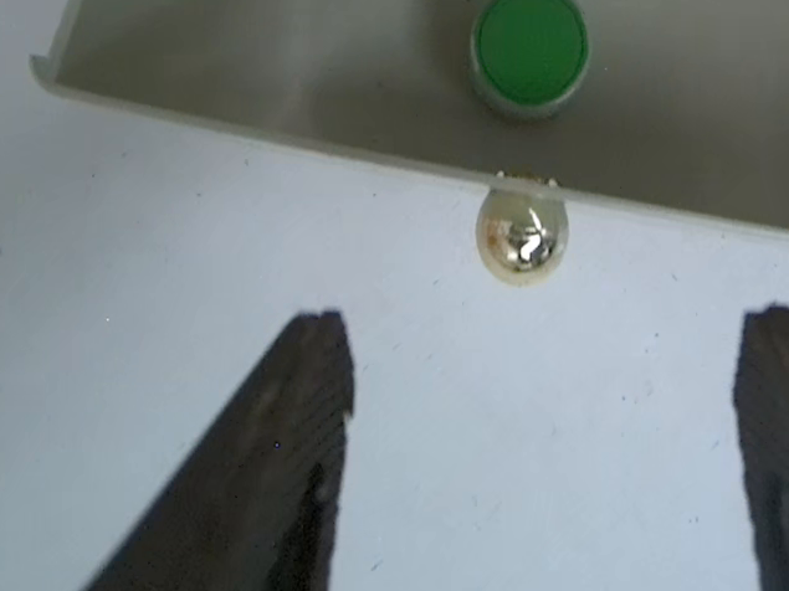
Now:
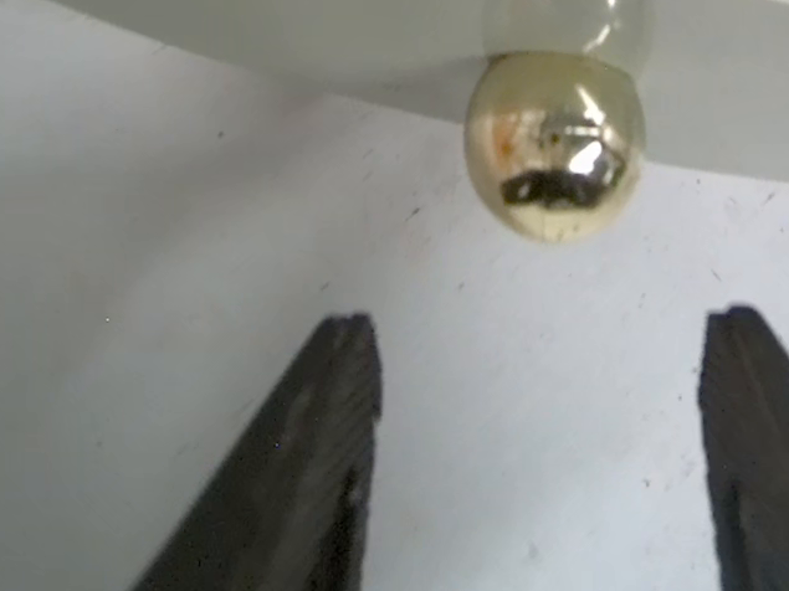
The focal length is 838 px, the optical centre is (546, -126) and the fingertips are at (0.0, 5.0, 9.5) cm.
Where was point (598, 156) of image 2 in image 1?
[539, 242]
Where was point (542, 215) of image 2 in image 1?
[514, 271]
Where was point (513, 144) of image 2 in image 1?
[496, 237]
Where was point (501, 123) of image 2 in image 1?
[490, 226]
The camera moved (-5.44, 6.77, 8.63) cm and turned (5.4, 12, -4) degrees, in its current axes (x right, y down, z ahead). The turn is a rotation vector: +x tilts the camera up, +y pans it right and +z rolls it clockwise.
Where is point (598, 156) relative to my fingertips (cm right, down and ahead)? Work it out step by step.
Same point in image 1: (539, 242)
Lens distortion: small
With the camera's turn undone = (539, 242) rotated by (-5.4, -12, 4) degrees = (325, 345)
Shift in x = 325 − 598 = -273 px
Pixels from centre = 325 − 546 = -221 px
Depth = (focal length × move right − pixels from centre × move ahead) / shift = (838 × (-5.44) − (-221) × 8.63) / (-273) = (-4558.72 − (-1907.23)) / (-273) = -2651.49 / (-273) = 9.7 cm
Right of the camera ≈ 0.6 cm
Down from the camera ≈ 3.1 cm
Offset = (right, down, depth) − fingertips = (0.6, 3.1, 9.7) − (0.0, 5.0, 9.5) = (0.6, -1.9, 0.2) cm
Between the fingers? maybe
